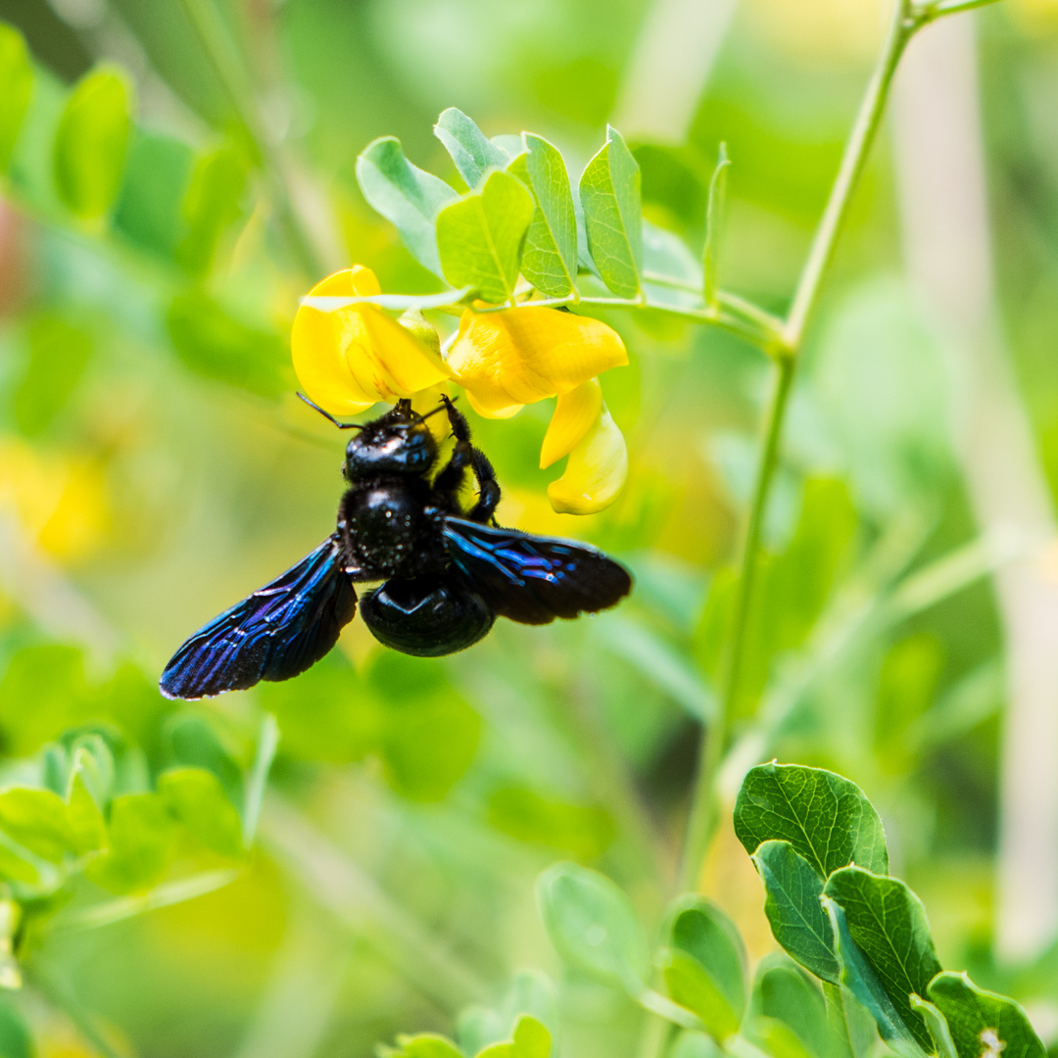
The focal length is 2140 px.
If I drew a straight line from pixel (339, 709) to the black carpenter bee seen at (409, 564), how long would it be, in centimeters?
Roughly 3.4 centimeters.
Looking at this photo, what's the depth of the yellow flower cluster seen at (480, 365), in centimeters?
Roughly 16.9 centimeters.
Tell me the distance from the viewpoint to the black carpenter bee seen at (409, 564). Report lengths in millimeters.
Roughly 188 millimeters.
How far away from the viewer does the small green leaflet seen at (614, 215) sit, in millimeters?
Roughly 164 millimeters.
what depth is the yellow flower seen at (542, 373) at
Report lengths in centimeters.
Roughly 16.8 centimeters.
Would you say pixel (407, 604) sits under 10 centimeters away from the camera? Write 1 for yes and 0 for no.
0
